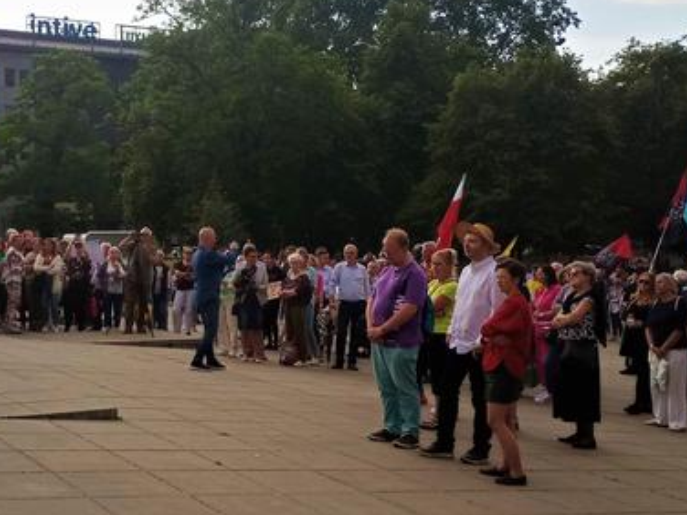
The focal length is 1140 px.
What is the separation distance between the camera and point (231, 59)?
50720 mm

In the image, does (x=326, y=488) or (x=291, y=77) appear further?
(x=291, y=77)

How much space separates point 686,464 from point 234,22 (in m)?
44.5

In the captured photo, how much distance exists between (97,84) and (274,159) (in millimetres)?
26180

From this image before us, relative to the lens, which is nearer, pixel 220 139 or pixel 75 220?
pixel 220 139

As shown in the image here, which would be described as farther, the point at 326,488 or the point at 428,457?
the point at 428,457

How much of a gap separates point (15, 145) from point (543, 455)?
65893 millimetres

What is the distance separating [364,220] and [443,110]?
654 centimetres

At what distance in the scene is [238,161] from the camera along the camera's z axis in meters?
50.4

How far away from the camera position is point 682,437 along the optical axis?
42.7 ft

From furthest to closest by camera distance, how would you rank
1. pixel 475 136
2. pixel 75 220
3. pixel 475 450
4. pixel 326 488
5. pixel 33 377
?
pixel 75 220
pixel 475 136
pixel 33 377
pixel 475 450
pixel 326 488

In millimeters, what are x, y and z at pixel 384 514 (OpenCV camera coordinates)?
(271, 1690, 7461)

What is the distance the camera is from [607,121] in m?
49.8

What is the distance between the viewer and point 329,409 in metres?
12.7

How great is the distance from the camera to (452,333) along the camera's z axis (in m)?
9.81

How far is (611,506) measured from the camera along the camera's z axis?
8.57 m

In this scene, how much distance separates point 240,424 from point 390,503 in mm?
3163

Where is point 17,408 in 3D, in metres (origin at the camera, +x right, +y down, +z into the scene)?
(-2.91, 1.34, 10.08)

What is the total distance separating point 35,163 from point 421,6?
29.6 m

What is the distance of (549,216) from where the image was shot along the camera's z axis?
156 feet

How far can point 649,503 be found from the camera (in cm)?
890

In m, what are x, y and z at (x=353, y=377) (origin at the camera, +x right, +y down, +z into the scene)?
(0.15, 1.82, 17.30)

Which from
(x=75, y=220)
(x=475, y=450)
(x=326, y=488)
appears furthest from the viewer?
(x=75, y=220)
